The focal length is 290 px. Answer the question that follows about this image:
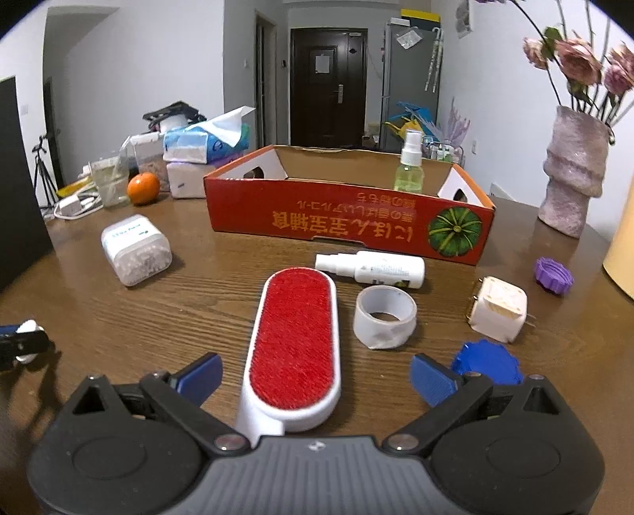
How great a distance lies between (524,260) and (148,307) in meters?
0.433

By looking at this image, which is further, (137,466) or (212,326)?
(212,326)

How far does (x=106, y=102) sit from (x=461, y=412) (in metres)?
3.788

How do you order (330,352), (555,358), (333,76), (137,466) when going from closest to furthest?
(137,466), (330,352), (555,358), (333,76)

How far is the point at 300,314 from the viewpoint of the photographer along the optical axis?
0.189 metres

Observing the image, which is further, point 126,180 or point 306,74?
point 306,74

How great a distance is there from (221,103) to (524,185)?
246.6cm

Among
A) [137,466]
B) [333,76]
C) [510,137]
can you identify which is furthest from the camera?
[333,76]

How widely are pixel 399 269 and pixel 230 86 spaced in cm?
289.4

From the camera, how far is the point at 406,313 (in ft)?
0.689

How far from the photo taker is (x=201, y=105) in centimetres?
220.4

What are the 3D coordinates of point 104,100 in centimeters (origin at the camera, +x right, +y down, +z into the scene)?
(-238.3, -206.5, 213.2)

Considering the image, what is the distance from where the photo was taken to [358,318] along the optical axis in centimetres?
20.2

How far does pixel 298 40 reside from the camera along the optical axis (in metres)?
3.326

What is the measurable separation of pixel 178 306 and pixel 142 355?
58 mm

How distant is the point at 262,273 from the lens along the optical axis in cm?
27.7

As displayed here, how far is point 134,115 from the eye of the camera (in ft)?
7.373

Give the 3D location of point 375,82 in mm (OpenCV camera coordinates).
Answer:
(857, -3066, 3610)

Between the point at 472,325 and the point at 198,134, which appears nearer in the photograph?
the point at 472,325

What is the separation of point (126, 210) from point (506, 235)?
0.630 metres

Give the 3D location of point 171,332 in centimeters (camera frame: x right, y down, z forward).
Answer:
(-11.6, 3.7, 21.0)

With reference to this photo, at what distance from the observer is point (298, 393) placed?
143 mm

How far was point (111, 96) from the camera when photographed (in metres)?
2.106
